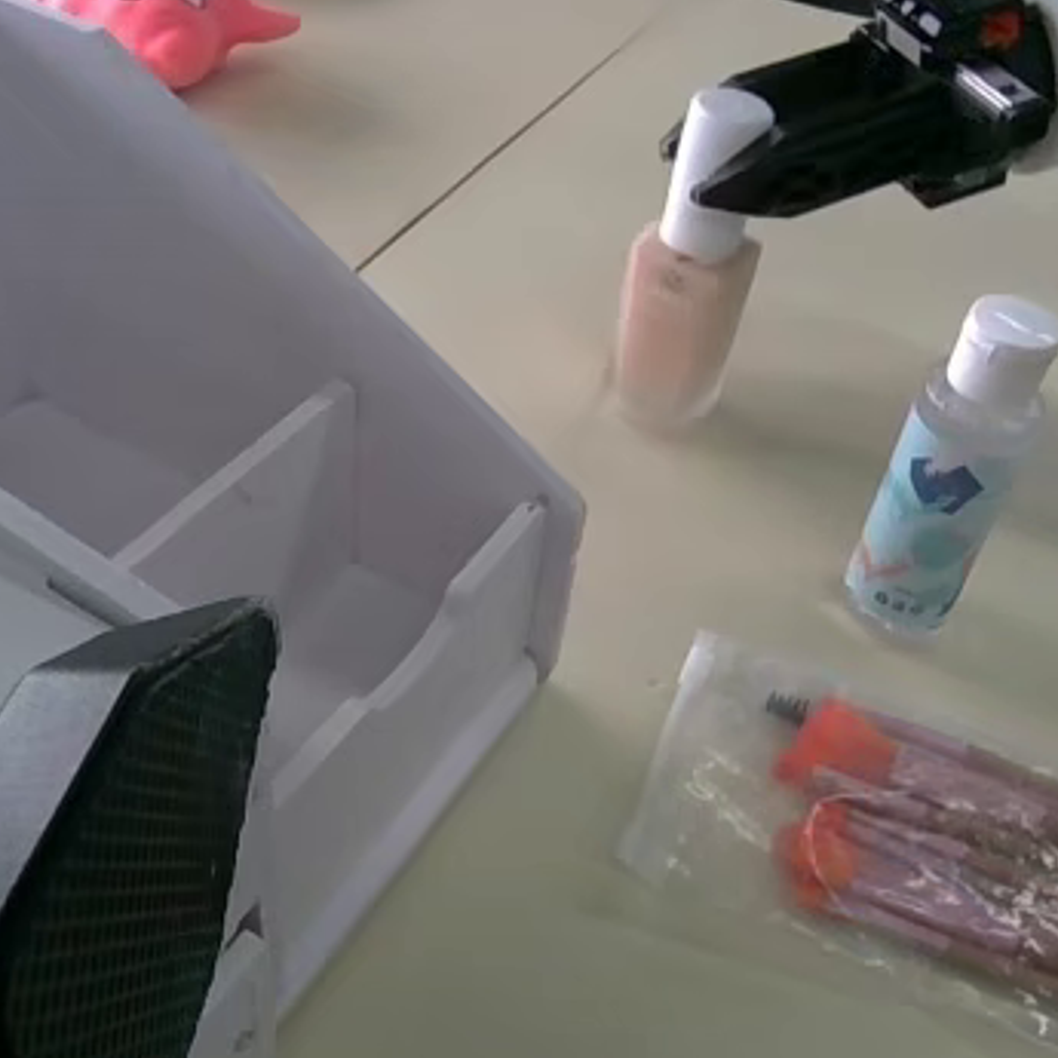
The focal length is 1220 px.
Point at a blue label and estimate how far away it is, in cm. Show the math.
Position in the image: (933, 507)
Edges: (875, 504), (975, 551)
Size in the image = √((975 - 875)² + (551 - 504)²) = 110 px
Actual size ≈ 2.9 cm
Depth = focal length × actual size / size in the image = 1220 × 2.9 / 110 = 32.2 cm
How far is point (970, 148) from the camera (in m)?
0.353
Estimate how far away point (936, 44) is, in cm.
33.9
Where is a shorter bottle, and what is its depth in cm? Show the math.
Position in the image: (970, 437)
Edges: (899, 435), (1006, 488)
Size in the image = √((1006 - 899)² + (488 - 435)²) = 119 px
Actual size ≈ 3.0 cm
Depth = focal length × actual size / size in the image = 1220 × 3.0 / 119 = 30.8 cm
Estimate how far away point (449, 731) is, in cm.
27.5
